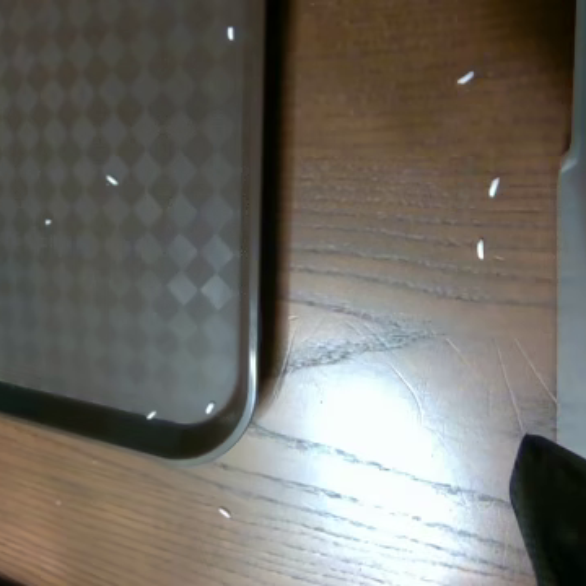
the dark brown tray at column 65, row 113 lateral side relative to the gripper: left
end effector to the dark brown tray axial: 7.5 in
